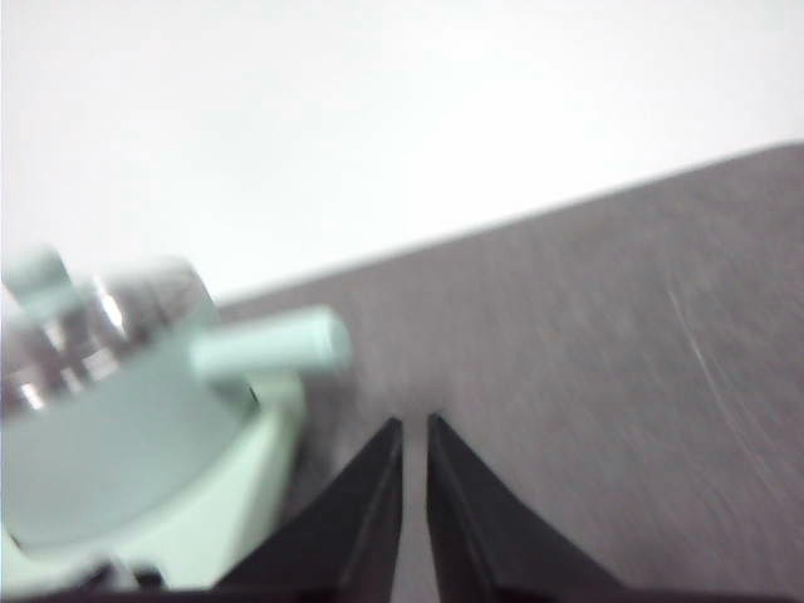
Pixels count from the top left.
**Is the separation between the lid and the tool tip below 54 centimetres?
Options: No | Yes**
Yes

